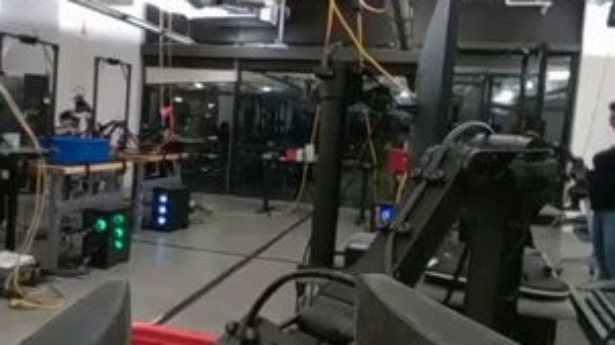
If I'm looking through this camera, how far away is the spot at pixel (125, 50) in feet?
19.3 ft
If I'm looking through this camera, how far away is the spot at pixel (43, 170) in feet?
14.0 ft
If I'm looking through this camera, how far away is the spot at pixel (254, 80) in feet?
19.7 ft
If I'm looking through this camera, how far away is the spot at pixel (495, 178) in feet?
2.1 ft
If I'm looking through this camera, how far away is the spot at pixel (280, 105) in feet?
19.8 ft
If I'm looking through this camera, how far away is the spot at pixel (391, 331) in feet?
0.3 ft
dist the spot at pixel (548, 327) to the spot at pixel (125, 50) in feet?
17.5 ft
